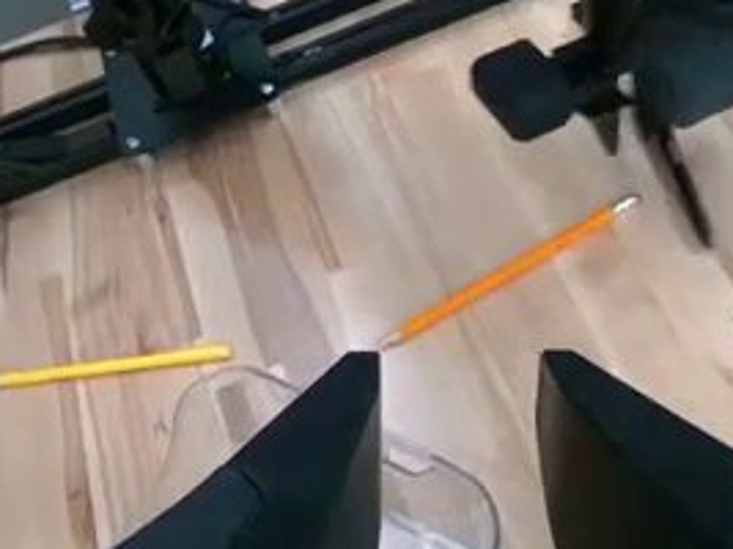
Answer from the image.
Along the viewing direction, how far away is pixel (448, 83)? [inches] Answer in a sentence. -> I'd say 25.7 inches.
Does pixel (270, 28) or pixel (413, 413) sit farther from the camera? Answer in a sentence. -> Pixel (270, 28), it's more distant.
Check: pixel (152, 61) nearer than 10 inches to camera? Reply YES or NO. -> NO
how far between pixel (270, 28) and pixel (448, 83)
[inches] Answer in a sentence. -> They're about 6.0 inches apart.
Depth reading at pixel (78, 468)? [inches] Tell me briefly. -> Somewhere near 21.8 inches.
Where along the depth axis is pixel (119, 300), counting from the camera? [inches] Tell me briefly. -> 24.2 inches.
